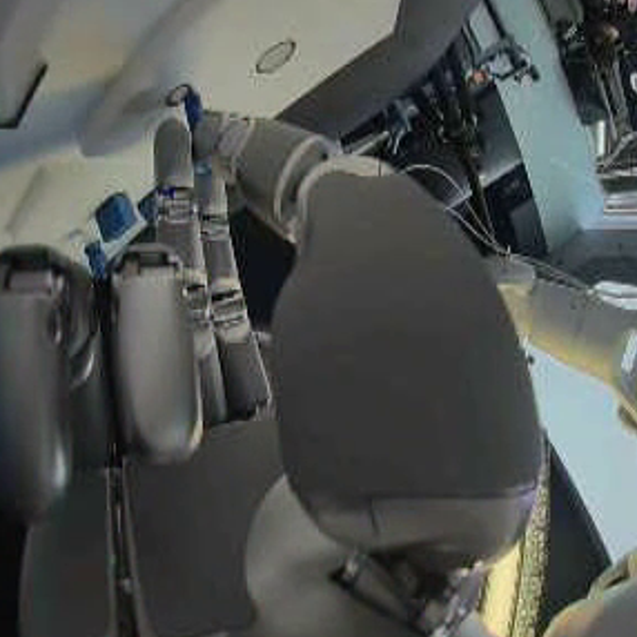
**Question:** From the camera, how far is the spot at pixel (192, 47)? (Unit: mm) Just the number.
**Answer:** 79

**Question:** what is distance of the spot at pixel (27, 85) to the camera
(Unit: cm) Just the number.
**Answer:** 3

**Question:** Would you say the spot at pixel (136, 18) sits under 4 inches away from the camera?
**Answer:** yes

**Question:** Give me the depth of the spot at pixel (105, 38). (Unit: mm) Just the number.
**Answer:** 52

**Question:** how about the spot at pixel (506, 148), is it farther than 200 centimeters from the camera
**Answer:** no

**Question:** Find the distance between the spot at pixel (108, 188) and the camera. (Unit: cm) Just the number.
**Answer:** 13

